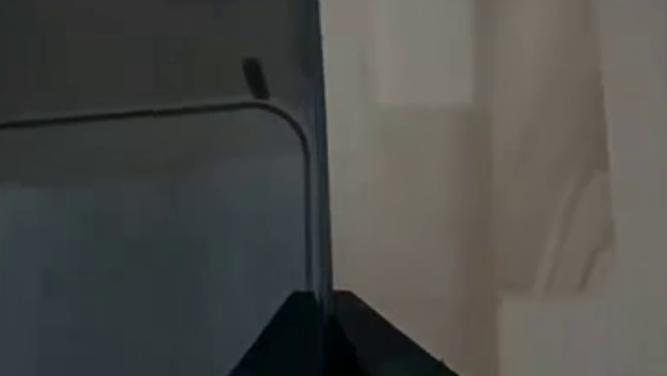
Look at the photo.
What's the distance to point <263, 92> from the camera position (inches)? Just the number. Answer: 7.9
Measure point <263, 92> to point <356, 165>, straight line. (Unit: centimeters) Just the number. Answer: 6.8
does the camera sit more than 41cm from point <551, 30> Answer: No
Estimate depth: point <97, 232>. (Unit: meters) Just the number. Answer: 0.204
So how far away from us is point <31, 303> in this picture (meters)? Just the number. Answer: 0.201
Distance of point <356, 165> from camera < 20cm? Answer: No
